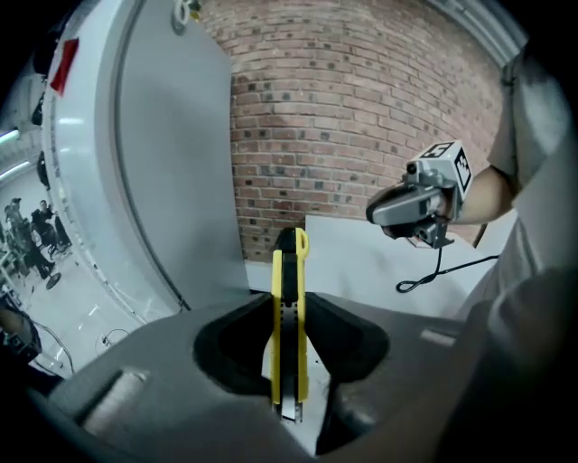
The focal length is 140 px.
What's the distance to point x=219, y=158 from the camera position?
about 50 cm
between point x=326, y=114 and point x=198, y=253 which is further from camera
point x=326, y=114
How much distance separates the camera from point x=230, y=193?
about 66 cm
How far from the camera would you say point x=377, y=242 is?
about 55 cm
Compared with point x=349, y=119, is point x=164, y=233 farther from the camera?
no
